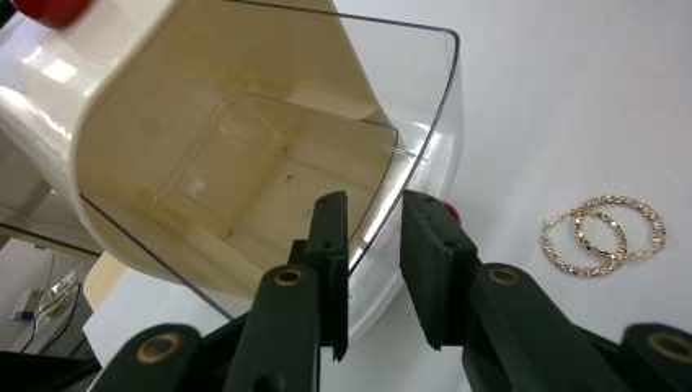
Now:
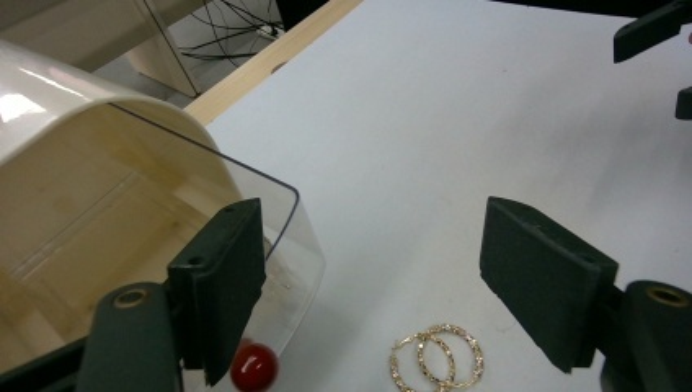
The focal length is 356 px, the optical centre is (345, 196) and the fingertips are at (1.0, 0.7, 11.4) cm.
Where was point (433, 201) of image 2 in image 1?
[562, 69]
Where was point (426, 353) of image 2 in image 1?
[585, 228]
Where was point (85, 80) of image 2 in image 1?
out of view
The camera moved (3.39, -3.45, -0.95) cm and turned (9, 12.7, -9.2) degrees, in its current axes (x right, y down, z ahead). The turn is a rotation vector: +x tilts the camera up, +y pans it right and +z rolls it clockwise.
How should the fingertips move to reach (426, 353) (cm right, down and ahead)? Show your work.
Same point in image 1: (585, 228)
Lens distortion: small
Corrected for the turn = (585, 228) rotated by (-9, -12.7, 9.2) degrees = (478, 308)
Shift in x = 478 − 426 = 52 px
Pixels from centre = 478 − 345 = 133 px
Depth = (focal length × move right − pixels from centre × move ahead) / shift = (356 × 3.39 − 133 × (-0.95)) / 52 = (1206.84 − (-126.35)) / 52 = 1333.19 / 52 = 25.6 cm
Right of the camera = (x − centre x) × depth / focal length = (426 − 345) × 25.6 / 356 = 5.8 cm
Down from the camera = (y − centre y) × depth / focal length = (353 − 196) × 25.6 / 356 = 11.3 cm
From the fingertips = (right, down, depth) − fingertips = (5.8, 11.3, 25.6) − (1.0, 0.7, 11.4) = (4.8, 10.6, 14.2) cm
Would the fingertips close on that exact spot? no
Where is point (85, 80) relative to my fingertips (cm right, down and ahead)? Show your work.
Same point in image 1: out of view, so can't triangulate
Depth by eye ≈ 13.7 cm
Right of the camera = (x − centre x) × depth / focal length = (85 − 345) × 13.7 / 356 = -10.0 cm
Down from the camera = (y − centre y) × depth / focal length = (80 − 196) × 13.7 / 356 = -4.5 cm
From the fingertips = (right, down, depth) − fingertips = (-10.0, -4.5, 13.7) − (1.0, 0.7, 11.4) = (-11.0, -5.2, 2.3) cm
Would the fingertips close on that exact spot? no
